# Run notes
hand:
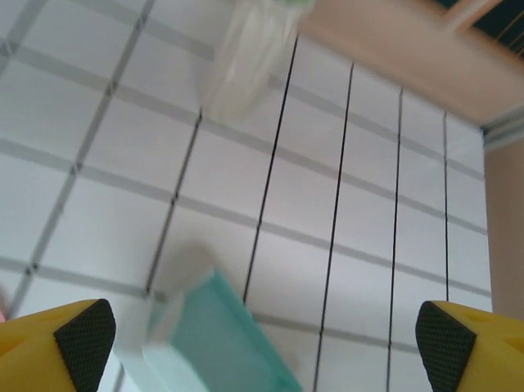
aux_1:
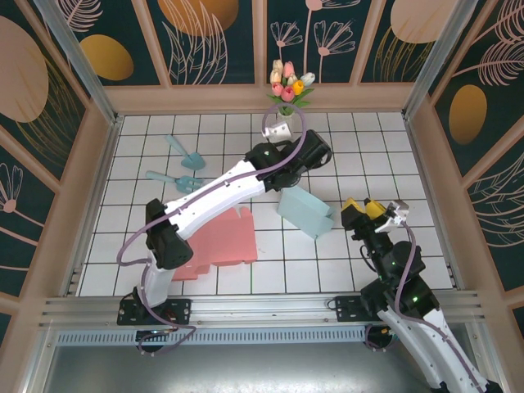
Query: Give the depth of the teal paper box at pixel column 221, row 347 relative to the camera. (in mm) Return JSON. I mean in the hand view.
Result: {"result_mm": 325}
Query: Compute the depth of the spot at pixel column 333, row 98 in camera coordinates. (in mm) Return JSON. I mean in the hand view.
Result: {"result_mm": 474}
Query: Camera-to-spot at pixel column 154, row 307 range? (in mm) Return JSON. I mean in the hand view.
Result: {"result_mm": 311}
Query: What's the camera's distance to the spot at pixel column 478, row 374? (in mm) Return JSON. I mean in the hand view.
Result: {"result_mm": 68}
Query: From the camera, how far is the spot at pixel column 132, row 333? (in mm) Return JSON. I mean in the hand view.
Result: {"result_mm": 298}
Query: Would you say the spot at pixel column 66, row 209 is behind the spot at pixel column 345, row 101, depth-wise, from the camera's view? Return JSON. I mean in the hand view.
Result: {"result": false}
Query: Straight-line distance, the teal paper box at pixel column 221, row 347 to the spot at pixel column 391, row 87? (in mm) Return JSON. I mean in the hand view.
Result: {"result_mm": 468}
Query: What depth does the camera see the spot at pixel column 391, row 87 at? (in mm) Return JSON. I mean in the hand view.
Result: {"result_mm": 532}
